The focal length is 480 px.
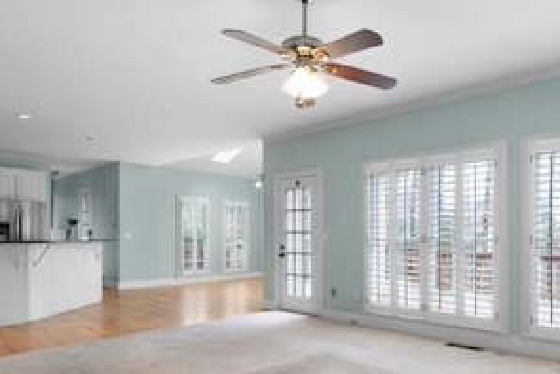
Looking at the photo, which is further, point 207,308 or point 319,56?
point 207,308

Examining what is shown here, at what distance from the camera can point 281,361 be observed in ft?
13.7

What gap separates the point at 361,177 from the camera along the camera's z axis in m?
6.07

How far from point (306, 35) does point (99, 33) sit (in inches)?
65.4

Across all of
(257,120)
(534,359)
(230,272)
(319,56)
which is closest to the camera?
(319,56)

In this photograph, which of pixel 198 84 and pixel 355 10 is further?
pixel 198 84

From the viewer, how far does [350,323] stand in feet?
19.4

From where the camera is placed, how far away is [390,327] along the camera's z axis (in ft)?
18.0

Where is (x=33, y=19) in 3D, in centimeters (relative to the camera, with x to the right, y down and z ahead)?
(-169, -115, 384)

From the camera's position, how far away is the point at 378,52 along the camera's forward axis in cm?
406

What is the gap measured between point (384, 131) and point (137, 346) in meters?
3.66

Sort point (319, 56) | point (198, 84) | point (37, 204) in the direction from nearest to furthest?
point (319, 56)
point (198, 84)
point (37, 204)

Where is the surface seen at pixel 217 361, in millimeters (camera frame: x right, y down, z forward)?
(-525, 1570, 4251)

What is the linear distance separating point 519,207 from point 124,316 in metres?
5.31

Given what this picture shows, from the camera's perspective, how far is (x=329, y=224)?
21.4 feet

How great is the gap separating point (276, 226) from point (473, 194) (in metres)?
3.32

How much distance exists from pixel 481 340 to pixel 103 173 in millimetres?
8878

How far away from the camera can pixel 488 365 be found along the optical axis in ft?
12.6

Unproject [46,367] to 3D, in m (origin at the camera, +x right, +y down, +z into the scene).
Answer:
(-1.93, 1.56, 4.26)

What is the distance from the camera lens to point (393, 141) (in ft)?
18.8

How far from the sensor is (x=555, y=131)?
4170 millimetres

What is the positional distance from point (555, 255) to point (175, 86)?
4.06m

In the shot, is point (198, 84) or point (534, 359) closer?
point (534, 359)
